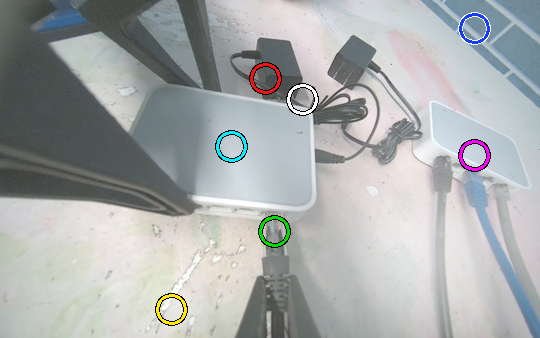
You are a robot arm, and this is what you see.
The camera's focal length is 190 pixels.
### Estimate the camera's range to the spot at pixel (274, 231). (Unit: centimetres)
9.8 centimetres

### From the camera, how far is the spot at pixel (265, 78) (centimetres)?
17.1 centimetres

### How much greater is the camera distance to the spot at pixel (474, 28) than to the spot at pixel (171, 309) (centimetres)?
27.2 centimetres

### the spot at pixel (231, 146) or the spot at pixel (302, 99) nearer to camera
the spot at pixel (231, 146)

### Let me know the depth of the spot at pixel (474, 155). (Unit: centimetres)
18.5 centimetres

